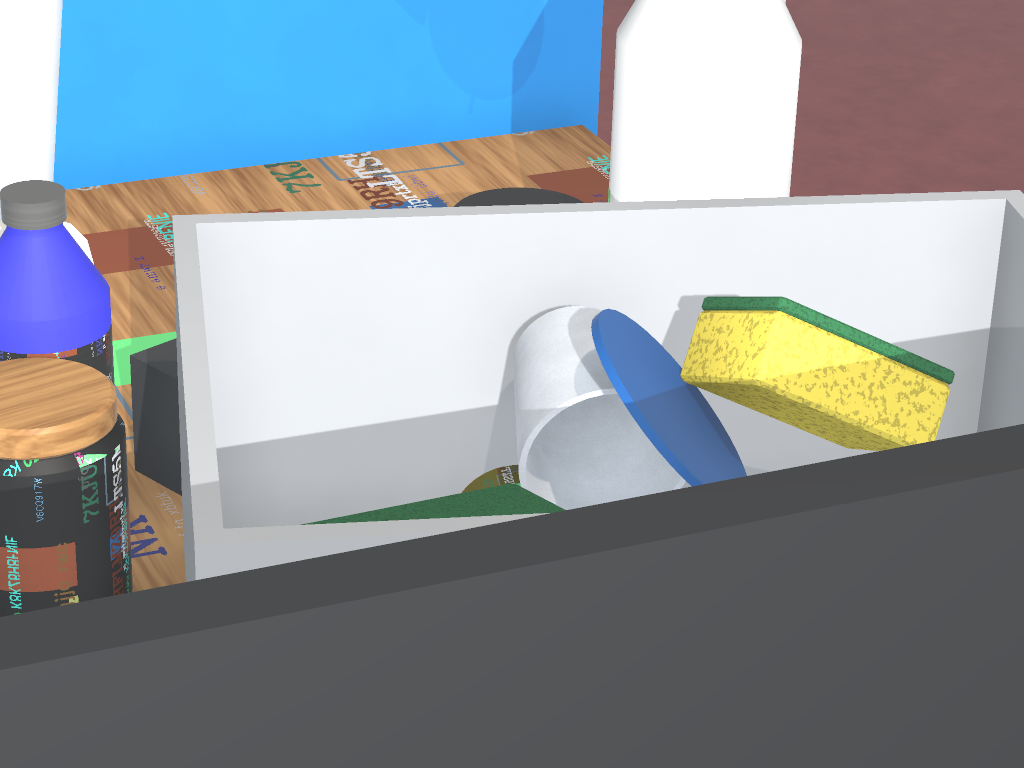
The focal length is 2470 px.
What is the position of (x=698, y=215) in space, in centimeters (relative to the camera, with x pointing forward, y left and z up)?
(114.4, -8.6, 7.8)

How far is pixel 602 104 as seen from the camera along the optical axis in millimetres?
3648

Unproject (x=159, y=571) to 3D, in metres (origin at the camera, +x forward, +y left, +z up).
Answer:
(1.166, 0.166, -0.089)

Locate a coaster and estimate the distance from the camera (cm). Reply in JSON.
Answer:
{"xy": [664, 401], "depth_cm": 104.1}

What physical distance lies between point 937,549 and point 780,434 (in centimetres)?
61.5

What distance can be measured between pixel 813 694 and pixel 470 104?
3.717 ft

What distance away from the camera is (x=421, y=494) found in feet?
3.895

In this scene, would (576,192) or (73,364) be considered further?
(576,192)

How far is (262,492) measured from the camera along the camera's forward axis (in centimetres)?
117.4

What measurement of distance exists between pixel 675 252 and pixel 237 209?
0.494 metres

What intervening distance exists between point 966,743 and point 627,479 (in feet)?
1.636

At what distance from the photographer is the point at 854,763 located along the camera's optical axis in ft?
1.991

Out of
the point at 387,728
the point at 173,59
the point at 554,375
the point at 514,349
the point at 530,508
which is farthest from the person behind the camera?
the point at 173,59

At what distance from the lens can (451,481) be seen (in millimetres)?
1187

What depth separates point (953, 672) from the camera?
60.8 cm

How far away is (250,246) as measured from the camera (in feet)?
3.667

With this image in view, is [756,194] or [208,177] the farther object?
[208,177]

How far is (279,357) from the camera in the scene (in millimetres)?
1144
